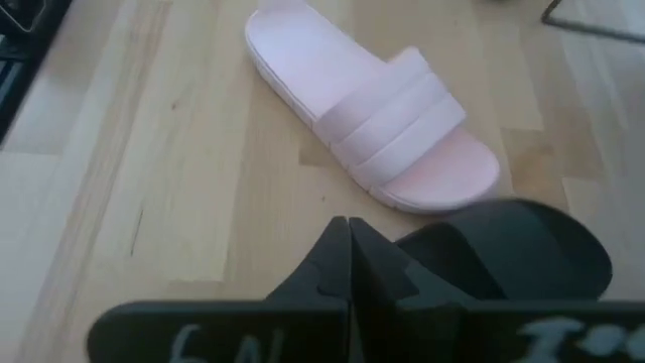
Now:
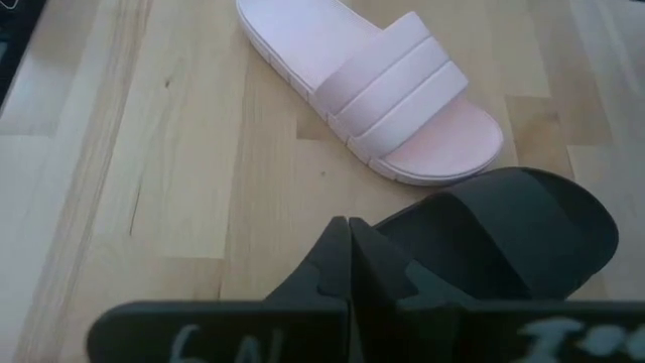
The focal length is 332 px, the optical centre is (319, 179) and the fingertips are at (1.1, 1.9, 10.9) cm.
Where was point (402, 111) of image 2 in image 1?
[403, 141]
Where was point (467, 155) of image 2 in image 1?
[464, 185]
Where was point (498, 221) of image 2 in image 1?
[492, 249]
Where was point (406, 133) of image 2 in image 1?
[406, 162]
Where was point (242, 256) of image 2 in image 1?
[241, 279]
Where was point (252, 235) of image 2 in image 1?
[252, 259]
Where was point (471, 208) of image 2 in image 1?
[467, 237]
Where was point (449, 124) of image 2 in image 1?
[448, 154]
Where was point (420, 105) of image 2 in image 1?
[420, 136]
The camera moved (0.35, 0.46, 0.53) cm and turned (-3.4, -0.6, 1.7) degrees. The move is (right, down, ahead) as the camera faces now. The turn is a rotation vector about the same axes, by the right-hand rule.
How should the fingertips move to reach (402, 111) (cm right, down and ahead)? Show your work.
In image 1: (403, 141)
Lens distortion: small
Without the rotation = (403, 141) rotated by (3.4, 0.6, -1.7) degrees = (406, 118)
Disparity in y = 118 - 111 = 7 px, too small to triangulate
Estimated depth ~ 22.2 cm
Right of the camera = (x - centre x) * depth / focal length = (402 - 319) * 22.2 / 332 = 5.5 cm
Down from the camera = (y - centre y) * depth / focal length = (111 - 179) * 22.2 / 332 = -4.5 cm
Offset = (right, down, depth) - fingertips = (5.5, -4.5, 22.2) - (1.1, 1.9, 10.9) = (4.4, -6.4, 11.3) cm
Would closing now pinch that exact spot? no
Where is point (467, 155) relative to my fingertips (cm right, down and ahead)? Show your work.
In image 1: (464, 185)
Lens distortion: small
Without the rotation = (464, 185) rotated by (3.4, 0.6, -1.7) degrees = (468, 161)
Disparity in y = 161 - 155 = 6 px, too small to triangulate
Estimated depth ~ 23.1 cm
Right of the camera = (x - centre x) * depth / focal length = (467 - 319) * 23.1 / 332 = 10.3 cm
Down from the camera = (y - centre y) * depth / focal length = (155 - 179) * 23.1 / 332 = -1.7 cm
Offset = (right, down, depth) - fingertips = (10.3, -1.7, 23.1) - (1.1, 1.9, 10.9) = (9.2, -3.6, 12.2) cm
Would closing now pinch that exact spot? no
